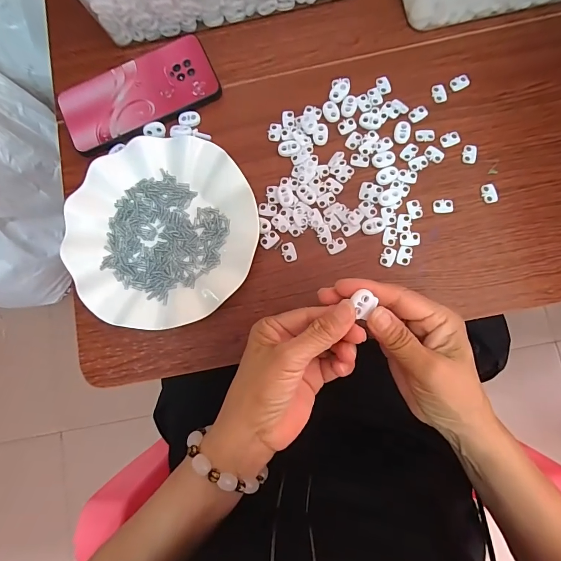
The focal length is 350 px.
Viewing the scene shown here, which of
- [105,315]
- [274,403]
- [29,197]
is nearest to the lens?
[274,403]

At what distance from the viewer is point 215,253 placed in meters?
0.342

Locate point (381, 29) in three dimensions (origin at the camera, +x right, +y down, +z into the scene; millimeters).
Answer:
(106, -265, 370)

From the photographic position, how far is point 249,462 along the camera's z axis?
9.47 inches

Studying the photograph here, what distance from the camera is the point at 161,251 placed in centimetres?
34.6

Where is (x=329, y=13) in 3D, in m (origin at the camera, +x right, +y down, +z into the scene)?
(0.052, -0.288, 0.377)

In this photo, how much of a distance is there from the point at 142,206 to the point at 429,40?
1.129 ft

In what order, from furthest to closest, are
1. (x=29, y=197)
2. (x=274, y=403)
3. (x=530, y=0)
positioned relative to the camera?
(x=29, y=197)
(x=530, y=0)
(x=274, y=403)

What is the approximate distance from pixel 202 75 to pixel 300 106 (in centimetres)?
10.9

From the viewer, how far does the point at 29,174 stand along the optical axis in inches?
22.80

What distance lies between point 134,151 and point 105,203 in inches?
2.38

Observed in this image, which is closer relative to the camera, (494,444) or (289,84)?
(494,444)

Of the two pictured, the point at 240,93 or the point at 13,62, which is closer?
the point at 240,93

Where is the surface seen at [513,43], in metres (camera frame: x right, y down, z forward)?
(0.240, -0.245, 0.362)

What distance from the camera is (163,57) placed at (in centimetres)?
37.6

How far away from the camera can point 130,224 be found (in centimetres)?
35.2

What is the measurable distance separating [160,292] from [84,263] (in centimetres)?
7.8

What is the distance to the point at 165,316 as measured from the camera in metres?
0.323

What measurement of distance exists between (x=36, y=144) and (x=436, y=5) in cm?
60.7

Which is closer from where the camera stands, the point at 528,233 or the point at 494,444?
the point at 494,444

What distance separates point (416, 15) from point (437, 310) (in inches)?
12.64

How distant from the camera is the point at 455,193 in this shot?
34.3 cm

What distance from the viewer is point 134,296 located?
1.101 ft
